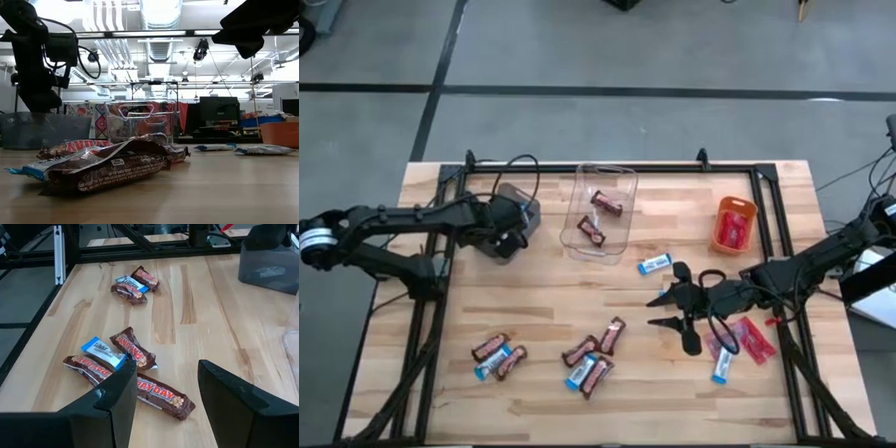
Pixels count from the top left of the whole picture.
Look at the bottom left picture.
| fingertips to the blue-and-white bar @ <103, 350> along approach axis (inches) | 7.9 |
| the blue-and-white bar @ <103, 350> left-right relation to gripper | left |
